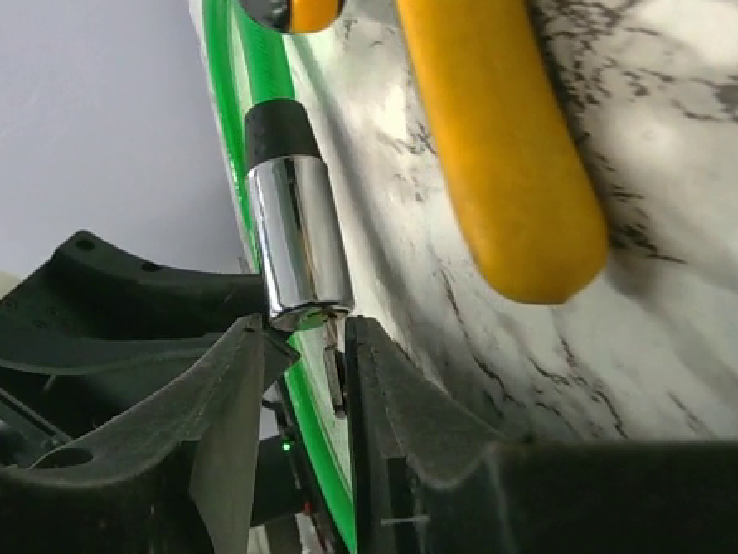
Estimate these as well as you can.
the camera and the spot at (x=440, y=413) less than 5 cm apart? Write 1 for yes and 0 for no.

0

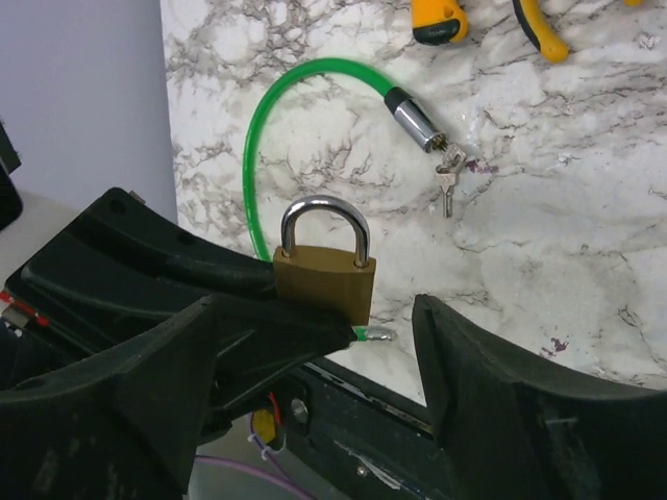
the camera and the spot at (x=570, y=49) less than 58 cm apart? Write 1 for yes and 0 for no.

1

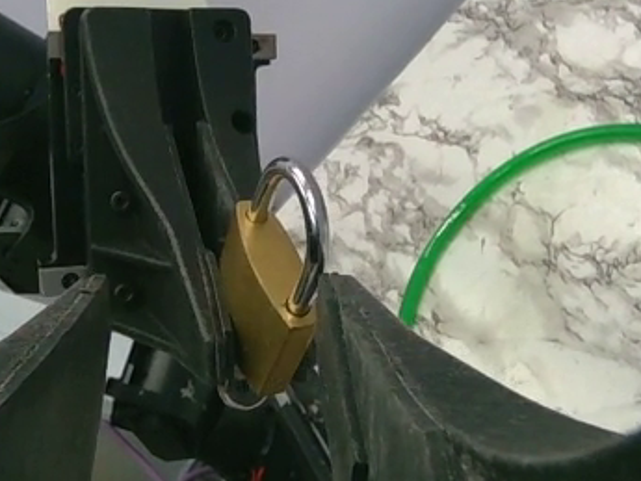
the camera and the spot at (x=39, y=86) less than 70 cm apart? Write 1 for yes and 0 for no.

1

